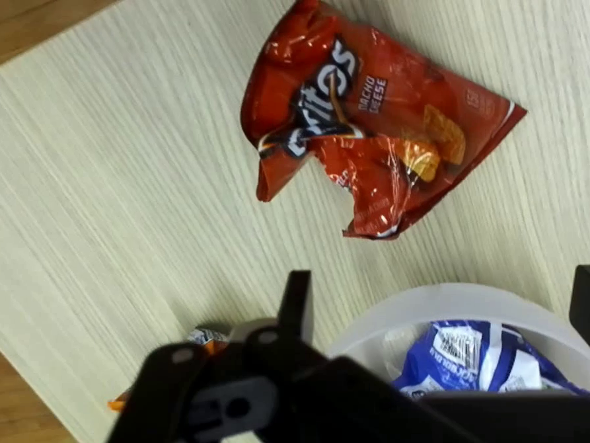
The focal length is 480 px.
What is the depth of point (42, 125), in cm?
32.4
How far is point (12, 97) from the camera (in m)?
0.318
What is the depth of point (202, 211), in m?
0.339
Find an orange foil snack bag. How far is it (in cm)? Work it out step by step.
Position in the image: (351, 103)
Endpoints: (250, 78), (453, 187)
Size in pixels = sqrt((453 - 250)**2 + (187 - 78)**2) = 230 px
Real size ~ 11.7 cm
Distance from the camera = focal length * real size / size in pixels = 480 * 11.7 / 230 = 24.4 cm
